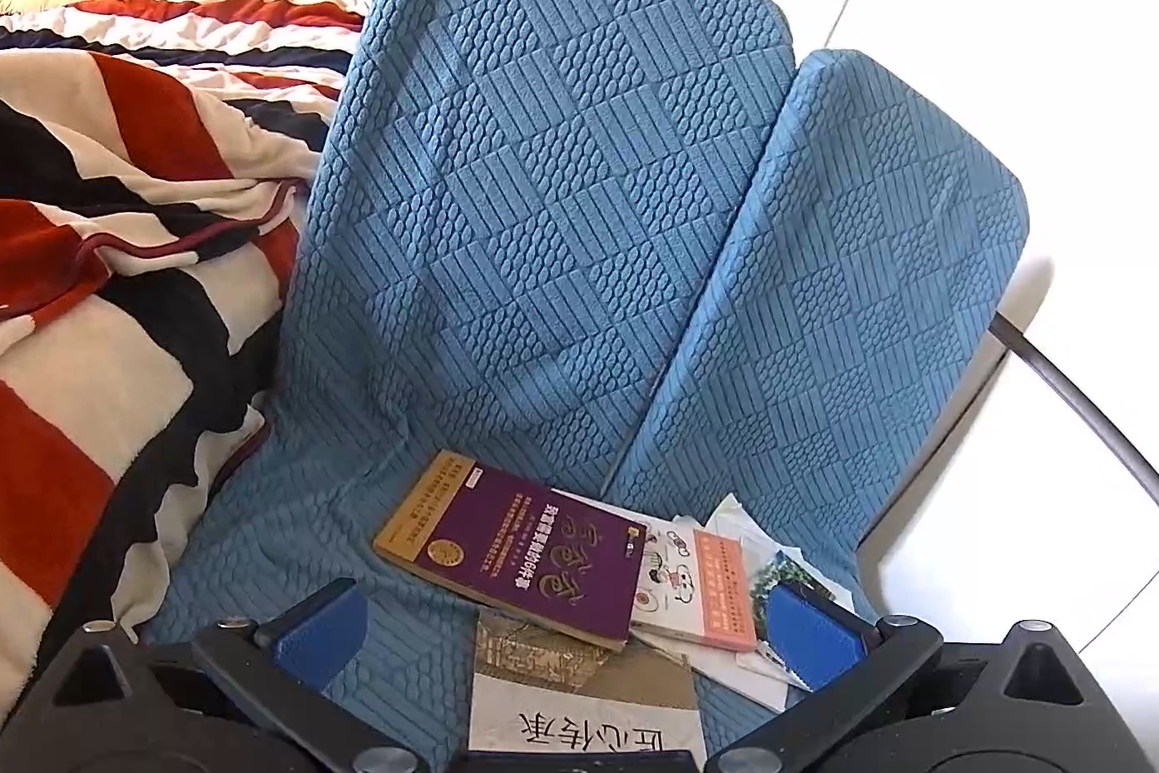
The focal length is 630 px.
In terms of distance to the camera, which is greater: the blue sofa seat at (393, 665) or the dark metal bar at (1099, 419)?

dark metal bar

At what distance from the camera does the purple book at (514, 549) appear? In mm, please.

546

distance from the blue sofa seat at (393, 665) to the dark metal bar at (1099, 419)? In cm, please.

78.9

